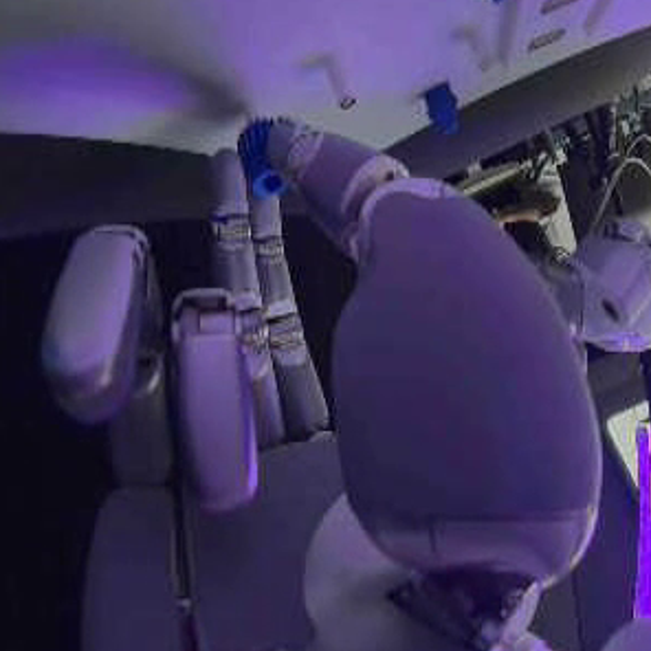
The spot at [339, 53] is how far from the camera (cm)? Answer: Around 10.1 centimetres
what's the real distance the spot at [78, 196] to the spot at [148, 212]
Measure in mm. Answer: Around 64 millimetres
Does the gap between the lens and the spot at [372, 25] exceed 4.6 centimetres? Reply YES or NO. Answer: YES
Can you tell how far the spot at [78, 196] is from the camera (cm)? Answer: Around 12.2 centimetres
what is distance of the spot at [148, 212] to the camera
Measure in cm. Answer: Around 18.5 centimetres
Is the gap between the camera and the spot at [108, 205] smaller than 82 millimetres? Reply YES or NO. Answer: NO
